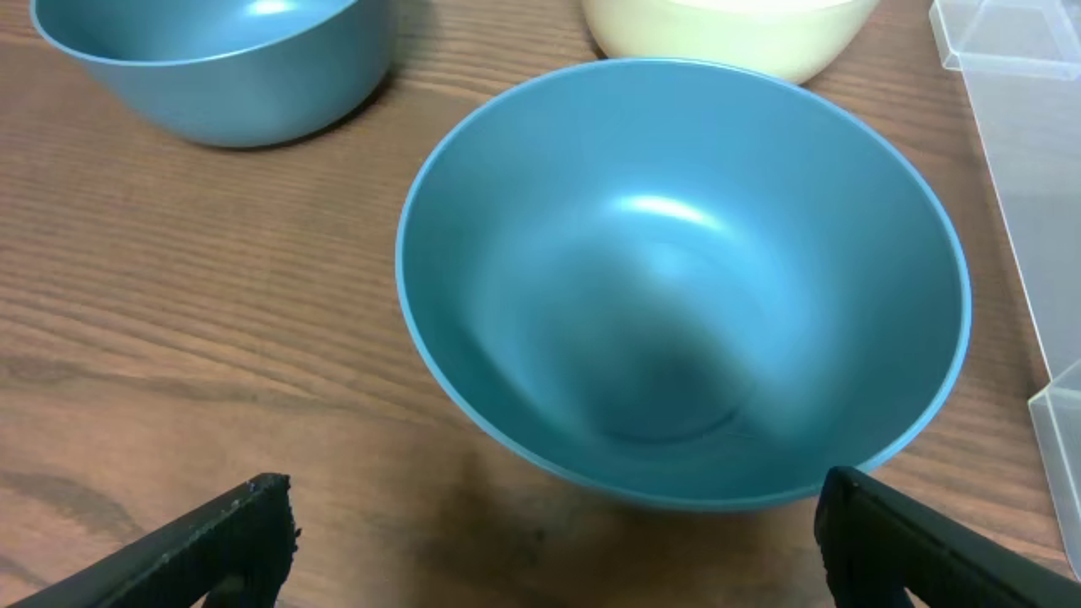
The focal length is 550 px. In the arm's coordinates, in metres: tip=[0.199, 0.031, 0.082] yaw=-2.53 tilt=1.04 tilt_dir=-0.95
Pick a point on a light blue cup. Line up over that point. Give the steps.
Light blue cup: at (242, 70)
Going straight down, the gripper lands at: (544, 572)
Offset right in the image ~ -0.126 m
Offset up in the image ~ 0.181 m
Image right, in the arm's axes = (cos(yaw), sin(yaw)) = (cos(-2.53), sin(-2.53)) = (-0.819, -0.574)
Image up, in the arm's axes = (-sin(yaw), cos(yaw)) = (0.574, -0.819)
Move = offset right * image right + offset up * image up = -0.126 * (-0.819, -0.574) + 0.181 * (0.574, -0.819) = (0.207, -0.076) m
Goal = tip + move = (0.199, 0.031) + (0.207, -0.076) = (0.406, -0.045) m
Distance to move = sqrt(0.207**2 + (-0.076)**2) = 0.221 m
Lined up already (within 0.02 m)? 0.221 >= 0.02, so no
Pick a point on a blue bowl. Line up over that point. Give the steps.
Blue bowl: at (684, 294)
Going straight down, the gripper lands at: (544, 572)
Offset right in the image ~ 0.057 m
Offset up in the image ~ 0.102 m
Image right, in the arm's axes = (cos(yaw), sin(yaw)) = (cos(-2.53), sin(-2.53)) = (-0.819, -0.574)
Image up, in the arm's axes = (-sin(yaw), cos(yaw)) = (0.574, -0.819)
Move = offset right * image right + offset up * image up = 0.057 * (-0.819, -0.574) + 0.102 * (0.574, -0.819) = (0.012, -0.116) m
Goal = tip + move = (0.199, 0.031) + (0.012, -0.116) = (0.211, -0.085) m
Distance to move = sqrt(0.012**2 + (-0.116)**2) = 0.117 m
Lined up already (within 0.02 m)? 0.117 >= 0.02, so no
